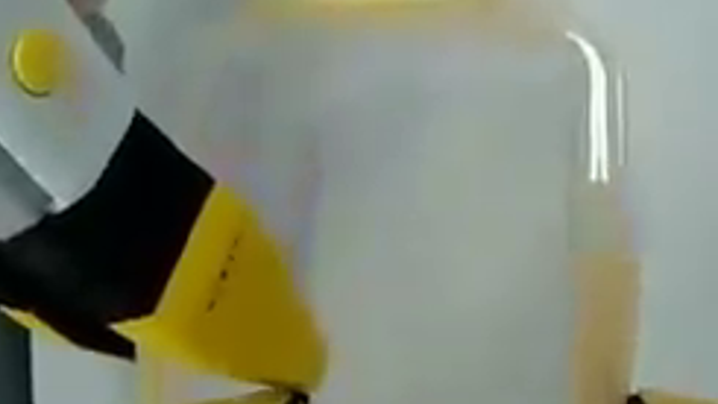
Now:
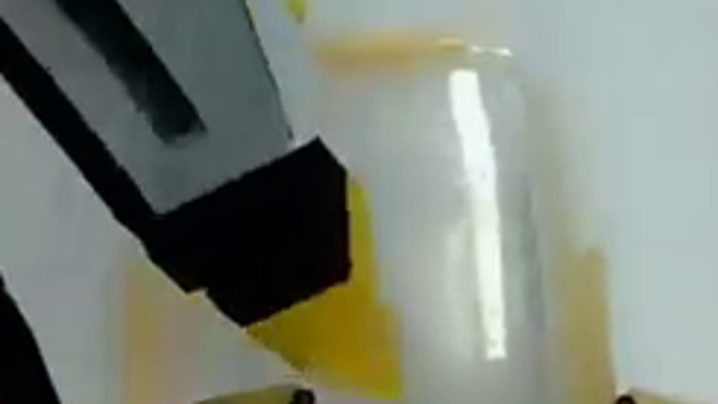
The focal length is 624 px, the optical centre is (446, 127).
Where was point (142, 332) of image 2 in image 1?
hidden
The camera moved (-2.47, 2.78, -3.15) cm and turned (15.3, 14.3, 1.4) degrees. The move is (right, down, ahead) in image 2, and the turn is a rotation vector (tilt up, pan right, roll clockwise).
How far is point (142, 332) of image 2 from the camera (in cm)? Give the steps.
Match in image 1: hidden, so can't triangulate
Depth by eye ~ 20.5 cm
